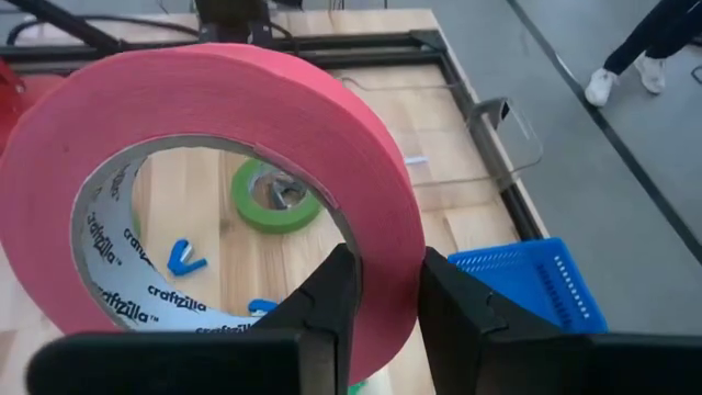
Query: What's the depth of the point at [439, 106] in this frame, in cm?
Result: 61.7
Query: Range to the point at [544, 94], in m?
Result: 2.002
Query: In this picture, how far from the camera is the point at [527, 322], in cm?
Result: 6.1
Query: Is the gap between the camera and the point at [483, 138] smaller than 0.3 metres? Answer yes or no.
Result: no
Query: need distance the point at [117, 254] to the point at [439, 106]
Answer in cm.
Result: 58.2
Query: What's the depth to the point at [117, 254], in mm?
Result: 111
